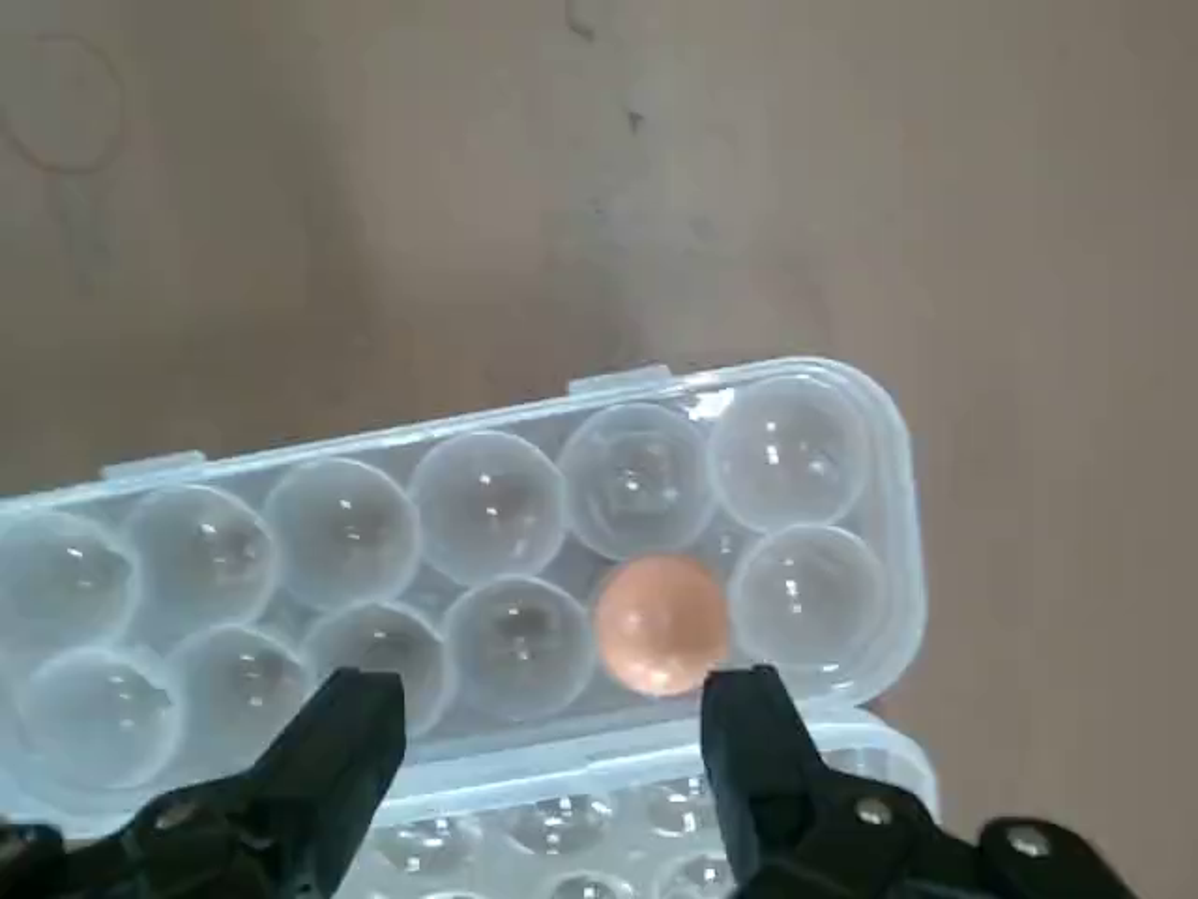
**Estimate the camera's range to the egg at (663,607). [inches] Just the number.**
8.4

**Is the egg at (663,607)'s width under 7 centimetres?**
yes

